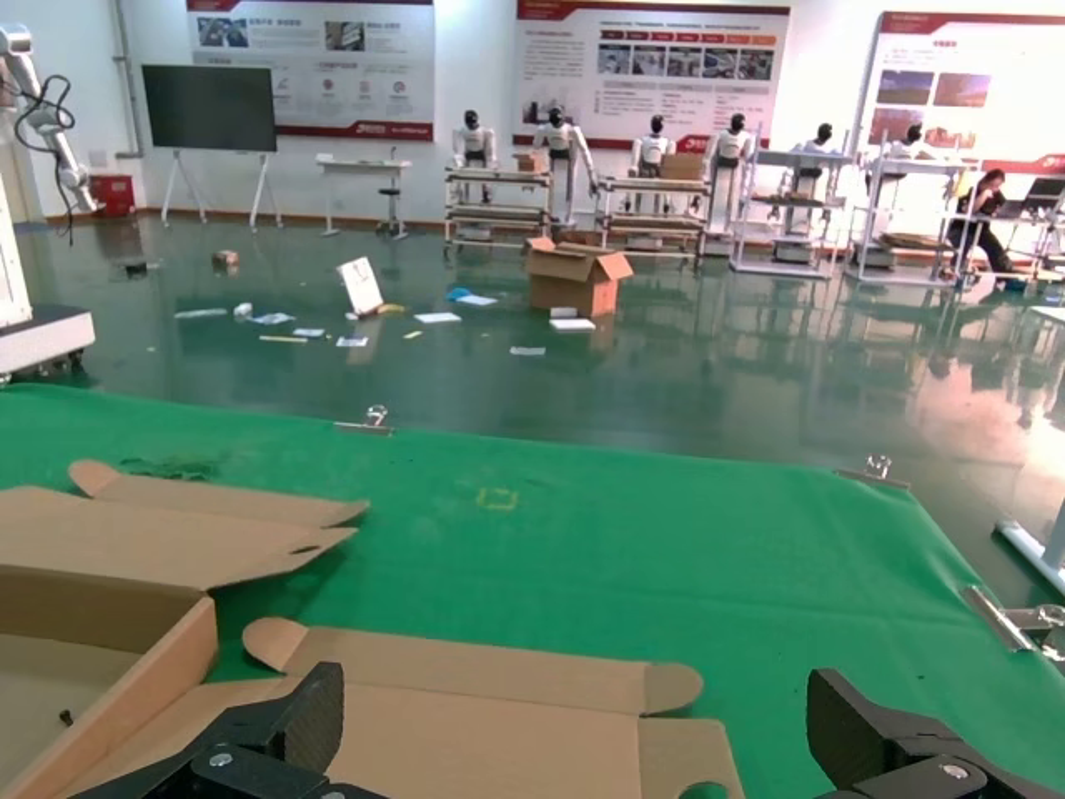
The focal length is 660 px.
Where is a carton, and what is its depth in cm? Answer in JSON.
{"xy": [574, 275], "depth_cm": 439.9}
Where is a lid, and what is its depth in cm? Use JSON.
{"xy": [105, 483], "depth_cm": 64.0}
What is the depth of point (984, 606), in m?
0.520
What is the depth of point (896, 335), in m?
4.409
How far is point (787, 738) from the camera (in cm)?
39.1
